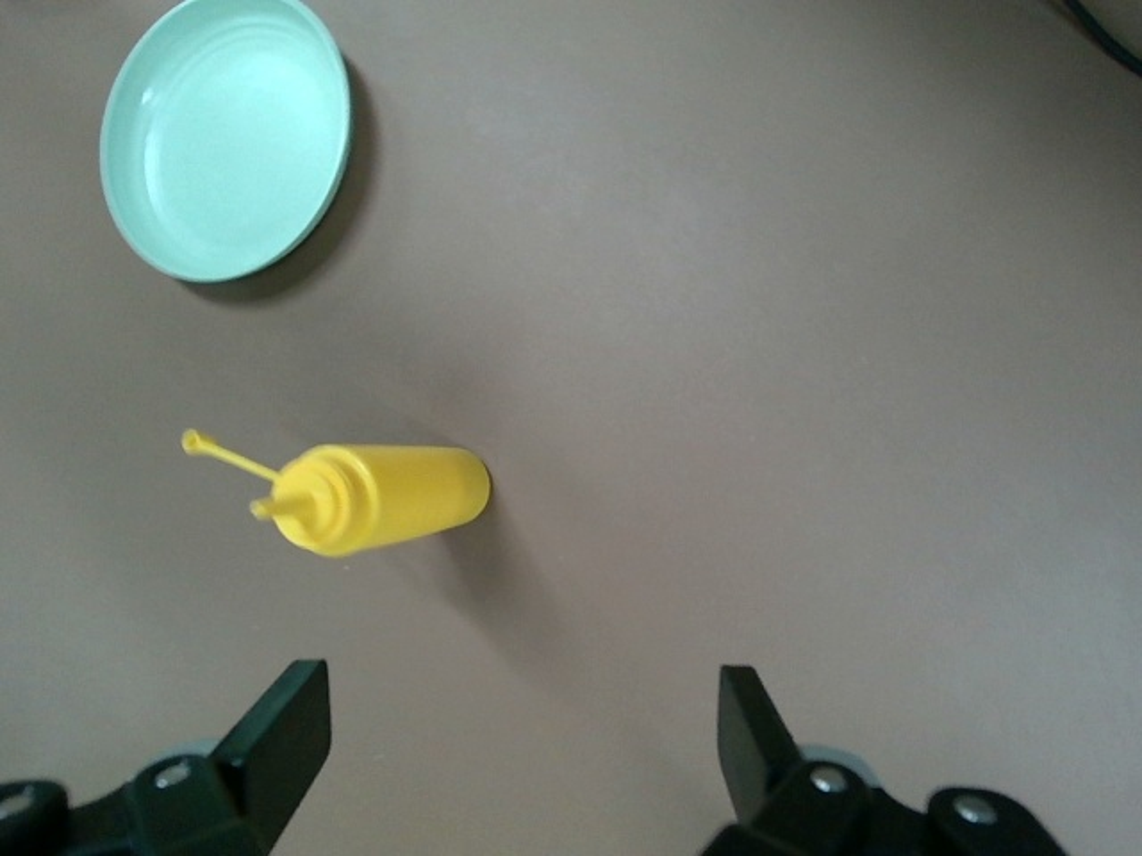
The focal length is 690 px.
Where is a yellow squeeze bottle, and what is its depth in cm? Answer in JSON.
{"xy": [343, 500], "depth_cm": 28.6}
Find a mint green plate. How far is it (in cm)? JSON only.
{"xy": [223, 143], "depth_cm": 48.0}
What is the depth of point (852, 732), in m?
0.363
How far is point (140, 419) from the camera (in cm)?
49.8
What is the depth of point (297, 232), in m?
0.444
